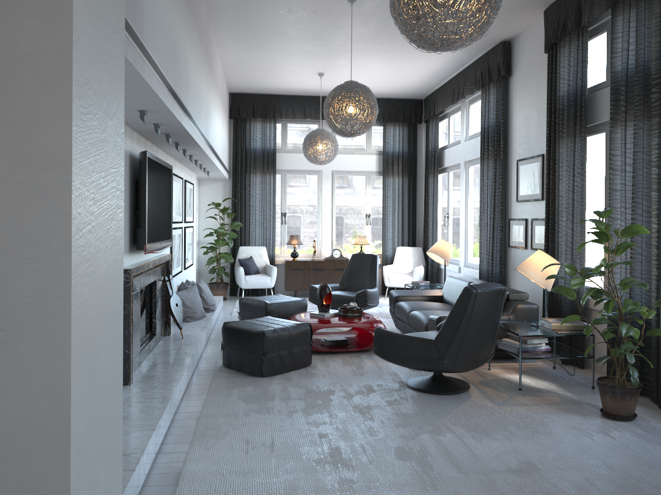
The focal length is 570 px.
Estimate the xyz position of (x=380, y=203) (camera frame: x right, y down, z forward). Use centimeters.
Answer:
(85, -36, 969)

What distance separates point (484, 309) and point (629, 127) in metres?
1.78

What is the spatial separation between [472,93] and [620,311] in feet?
14.3

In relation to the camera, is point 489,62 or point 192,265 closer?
point 489,62

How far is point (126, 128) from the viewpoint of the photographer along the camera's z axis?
155 inches

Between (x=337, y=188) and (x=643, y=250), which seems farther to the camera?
(x=337, y=188)

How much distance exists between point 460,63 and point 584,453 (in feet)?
18.1

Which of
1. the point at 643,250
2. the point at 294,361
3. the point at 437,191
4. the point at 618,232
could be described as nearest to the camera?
the point at 618,232

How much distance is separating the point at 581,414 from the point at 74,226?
12.2 ft

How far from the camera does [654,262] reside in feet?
13.0

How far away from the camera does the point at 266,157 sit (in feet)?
30.5

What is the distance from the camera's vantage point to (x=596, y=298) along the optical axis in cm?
373

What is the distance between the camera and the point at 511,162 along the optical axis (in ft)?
21.2

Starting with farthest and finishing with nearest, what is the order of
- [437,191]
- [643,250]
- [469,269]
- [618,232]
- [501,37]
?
1. [437,191]
2. [469,269]
3. [501,37]
4. [643,250]
5. [618,232]

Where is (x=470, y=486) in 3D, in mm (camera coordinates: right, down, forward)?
(649, 1221, 2658)

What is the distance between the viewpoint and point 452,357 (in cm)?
391

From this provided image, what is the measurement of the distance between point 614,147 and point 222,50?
4.60 metres

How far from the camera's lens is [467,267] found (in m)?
7.96

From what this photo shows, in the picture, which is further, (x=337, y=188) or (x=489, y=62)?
(x=337, y=188)

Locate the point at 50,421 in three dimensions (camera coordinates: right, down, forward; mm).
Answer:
(-386, 271, 789)

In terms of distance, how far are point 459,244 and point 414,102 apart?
8.82ft

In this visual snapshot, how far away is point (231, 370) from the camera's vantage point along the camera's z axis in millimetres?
4695

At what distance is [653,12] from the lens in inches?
156
